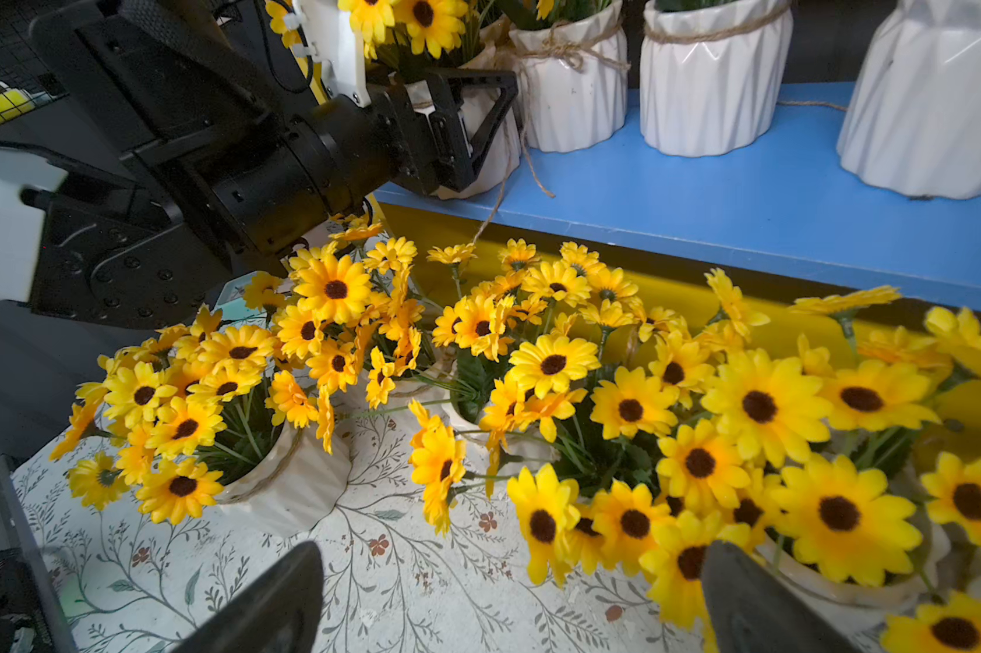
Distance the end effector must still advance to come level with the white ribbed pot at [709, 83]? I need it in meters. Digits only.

0.228

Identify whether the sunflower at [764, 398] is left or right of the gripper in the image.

right

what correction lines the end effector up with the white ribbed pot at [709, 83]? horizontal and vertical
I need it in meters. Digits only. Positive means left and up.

(-0.117, +0.114)

